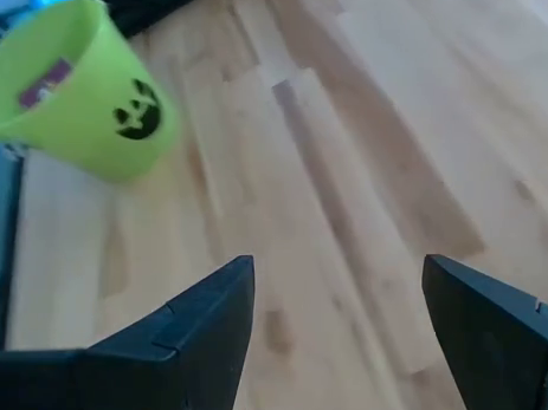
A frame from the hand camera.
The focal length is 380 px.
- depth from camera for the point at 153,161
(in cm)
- ~39.9 centimetres
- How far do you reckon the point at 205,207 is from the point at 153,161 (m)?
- ~0.093 metres
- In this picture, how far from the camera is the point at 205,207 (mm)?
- ~346 millimetres
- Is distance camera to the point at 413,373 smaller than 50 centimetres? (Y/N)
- Y
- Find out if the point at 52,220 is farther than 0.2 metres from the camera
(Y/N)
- Y
